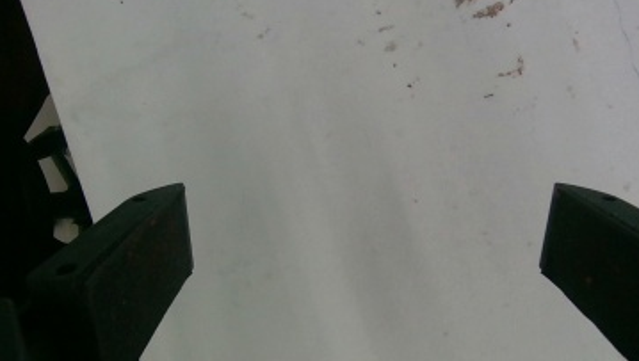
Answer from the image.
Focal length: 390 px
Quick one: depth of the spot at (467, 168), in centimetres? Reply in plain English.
The camera sees the spot at (467, 168) at a depth of 20 centimetres.
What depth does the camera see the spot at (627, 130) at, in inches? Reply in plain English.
The spot at (627, 130) appears at a camera distance of 8 inches.
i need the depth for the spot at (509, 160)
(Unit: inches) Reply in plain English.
The spot at (509, 160) lies at roughly 8 inches from the camera.
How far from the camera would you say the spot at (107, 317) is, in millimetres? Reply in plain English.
The spot at (107, 317) is at a depth of 66 millimetres.
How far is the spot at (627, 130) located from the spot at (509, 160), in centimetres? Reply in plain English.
The segment joining the spot at (627, 130) and the spot at (509, 160) has a length of 6 centimetres.
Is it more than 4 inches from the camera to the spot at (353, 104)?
Yes.
